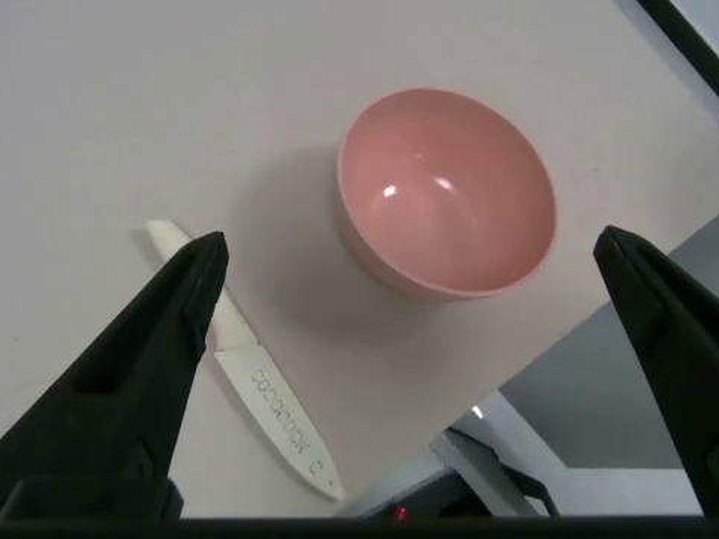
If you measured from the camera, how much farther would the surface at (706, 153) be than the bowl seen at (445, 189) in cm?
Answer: 14.5 cm
